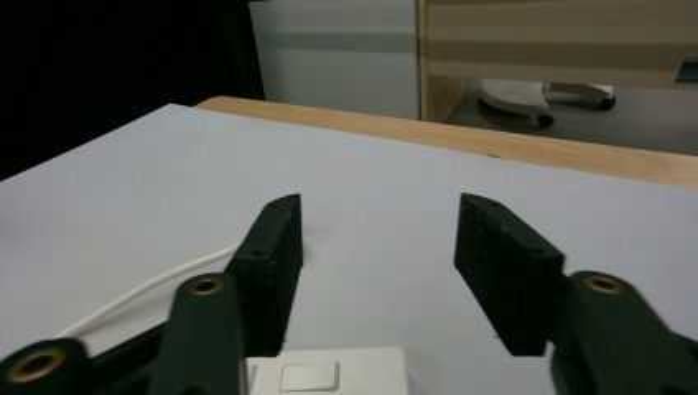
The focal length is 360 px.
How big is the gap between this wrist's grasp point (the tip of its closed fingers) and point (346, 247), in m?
0.178

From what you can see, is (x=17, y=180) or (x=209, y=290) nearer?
(x=209, y=290)

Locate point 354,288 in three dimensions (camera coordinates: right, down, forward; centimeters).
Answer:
(0.4, 6.5, 25.2)

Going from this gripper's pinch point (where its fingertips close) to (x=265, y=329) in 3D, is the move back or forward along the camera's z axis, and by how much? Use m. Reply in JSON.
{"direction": "back", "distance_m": 0.036}

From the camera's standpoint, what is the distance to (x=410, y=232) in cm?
29.1

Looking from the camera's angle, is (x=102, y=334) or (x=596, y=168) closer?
(x=102, y=334)

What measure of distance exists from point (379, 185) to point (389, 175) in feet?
0.063

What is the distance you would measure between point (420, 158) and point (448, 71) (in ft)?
3.665

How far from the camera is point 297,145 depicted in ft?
1.452

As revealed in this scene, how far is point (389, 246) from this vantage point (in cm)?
28.2

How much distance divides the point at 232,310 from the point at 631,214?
0.320m

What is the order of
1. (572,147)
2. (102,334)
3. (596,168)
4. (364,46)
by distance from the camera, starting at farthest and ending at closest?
(364,46) → (572,147) → (596,168) → (102,334)

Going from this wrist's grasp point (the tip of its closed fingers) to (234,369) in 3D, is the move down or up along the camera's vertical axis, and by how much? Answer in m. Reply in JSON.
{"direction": "down", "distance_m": 0.018}

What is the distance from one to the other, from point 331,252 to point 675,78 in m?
1.329

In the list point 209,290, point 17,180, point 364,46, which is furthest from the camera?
point 364,46

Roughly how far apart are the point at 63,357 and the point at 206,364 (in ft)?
0.082

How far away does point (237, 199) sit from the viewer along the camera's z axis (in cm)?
36.2

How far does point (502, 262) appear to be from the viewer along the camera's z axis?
3.17 inches

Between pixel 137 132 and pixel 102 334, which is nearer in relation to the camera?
pixel 102 334

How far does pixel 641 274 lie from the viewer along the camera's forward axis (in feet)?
0.760

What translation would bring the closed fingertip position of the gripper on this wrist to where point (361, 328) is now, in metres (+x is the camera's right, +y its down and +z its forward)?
(-0.001, 0.077, 0.114)

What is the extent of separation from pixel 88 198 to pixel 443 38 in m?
1.243

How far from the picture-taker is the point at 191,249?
31.0cm

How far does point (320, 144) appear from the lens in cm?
43.7

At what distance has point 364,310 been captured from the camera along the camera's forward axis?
0.237 m

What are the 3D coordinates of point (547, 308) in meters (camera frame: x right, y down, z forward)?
(0.041, 0.023, 0.073)

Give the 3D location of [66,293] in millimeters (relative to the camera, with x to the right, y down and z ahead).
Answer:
(-226, 78, 285)
